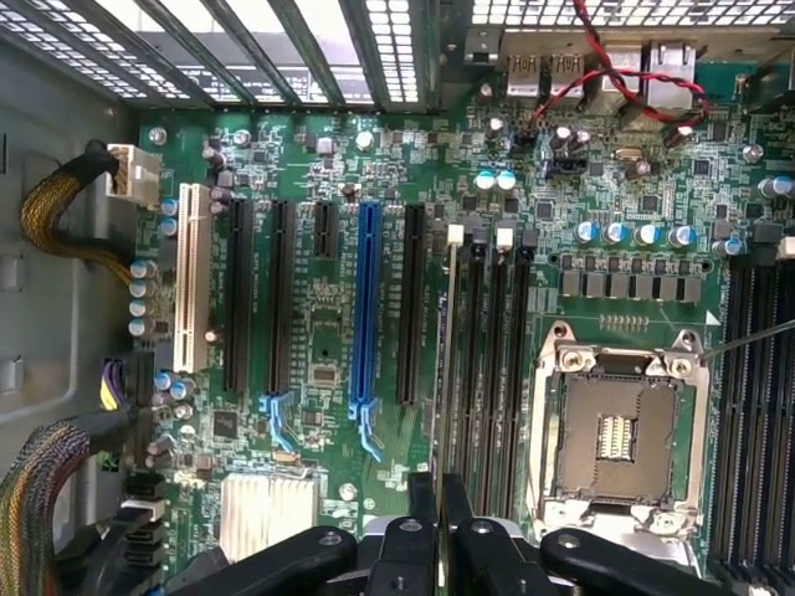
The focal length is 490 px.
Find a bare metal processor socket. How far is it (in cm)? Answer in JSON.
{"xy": [616, 436], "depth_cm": 22.1}
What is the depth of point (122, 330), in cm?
23.7
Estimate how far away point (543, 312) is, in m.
0.223
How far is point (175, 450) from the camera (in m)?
0.240
